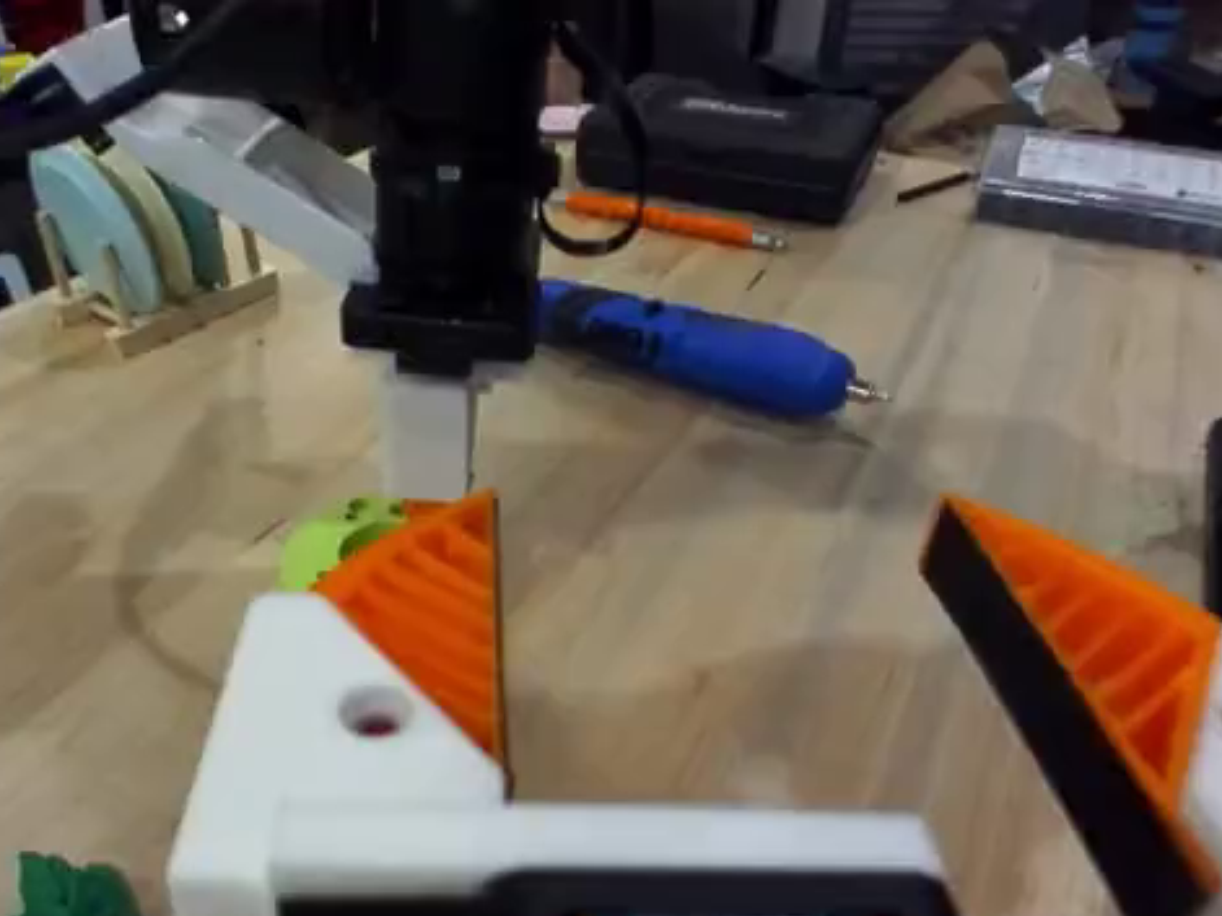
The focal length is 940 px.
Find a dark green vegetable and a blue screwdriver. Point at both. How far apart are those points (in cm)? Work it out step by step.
Dark green vegetable: pixel (66, 893), depth ≈ 27.6 cm
Blue screwdriver: pixel (696, 349), depth ≈ 52.7 cm
Difference in the image plane ≈ 30.6 cm
Depth difference = 52.7 - 27.6 = 25.1 cm
Total distance = √(difference in the image plane² + depth difference²) = √(30.6² + 25.1²) = 39.6 cm
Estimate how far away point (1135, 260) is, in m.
0.702
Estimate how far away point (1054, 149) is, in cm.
80.6
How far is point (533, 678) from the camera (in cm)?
37.8
